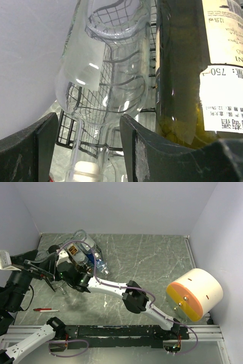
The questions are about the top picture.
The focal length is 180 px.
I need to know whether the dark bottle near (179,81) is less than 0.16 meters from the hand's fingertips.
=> yes
